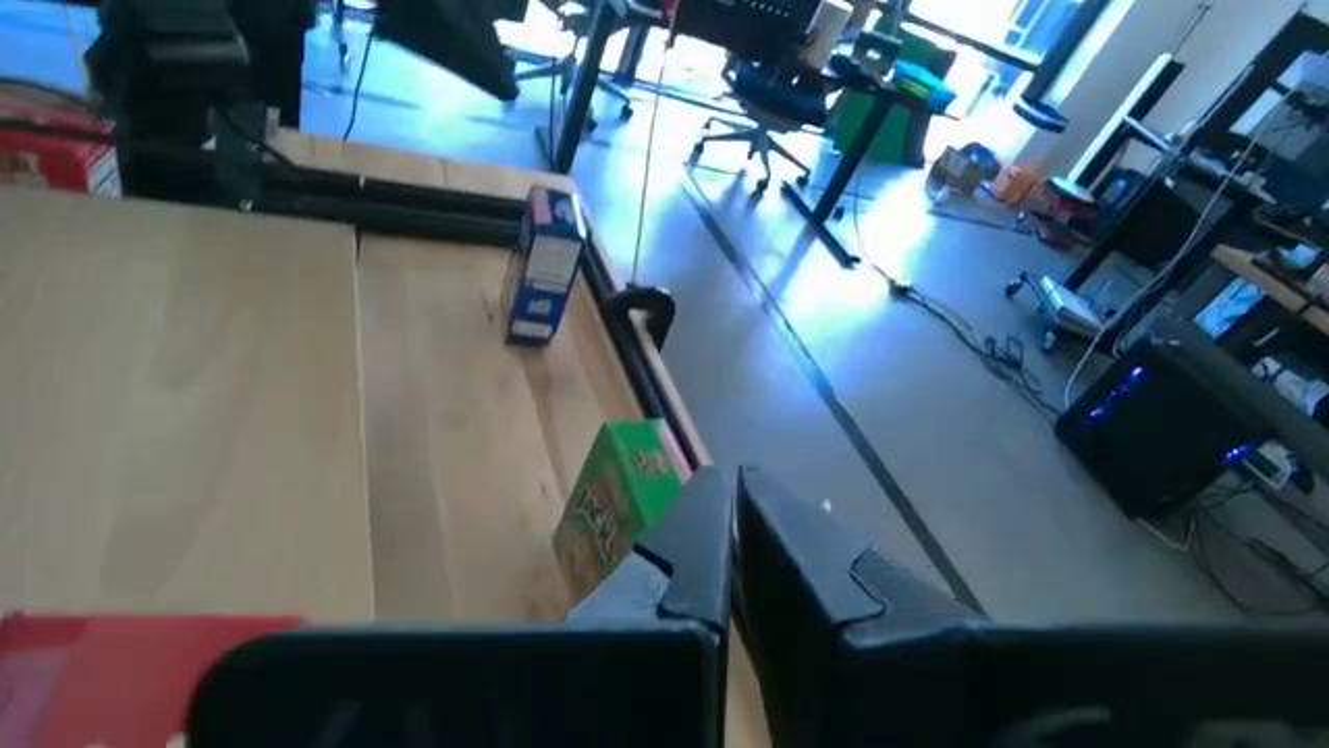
> I need the red box at [44, 158] at the blue cereal box at [551, 239]. Do I move it left or right in the picture?
right
> The blue cereal box at [551, 239] stays put; to reach it, must the green box at [634, 468] move farther from the camera or closer to it?
farther
> Using the red box at [44, 158] as the anchor, say whether the green box at [634, 468] is right or left of it in the image.
right
> To reach the red box at [44, 158], which vertical direction in the picture must the green box at [634, 468] travel?
up
> To head to the green box at [634, 468], should the blue cereal box at [551, 239] move down or up in the image?
down
